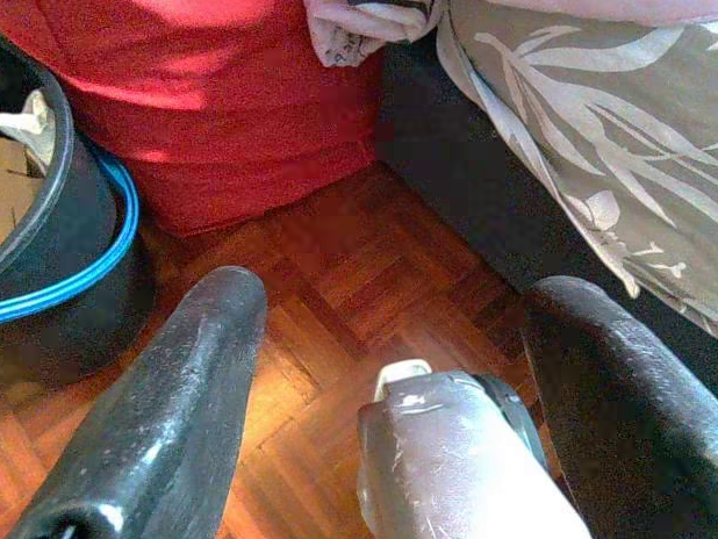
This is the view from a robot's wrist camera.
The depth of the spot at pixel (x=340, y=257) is 646 millimeters.
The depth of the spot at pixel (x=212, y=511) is 68 millimeters.
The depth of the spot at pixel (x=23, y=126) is 391 millimeters.
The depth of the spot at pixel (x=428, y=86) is 487 millimeters.
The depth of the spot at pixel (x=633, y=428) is 64 millimeters.
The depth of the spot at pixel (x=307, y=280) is 634 millimeters.
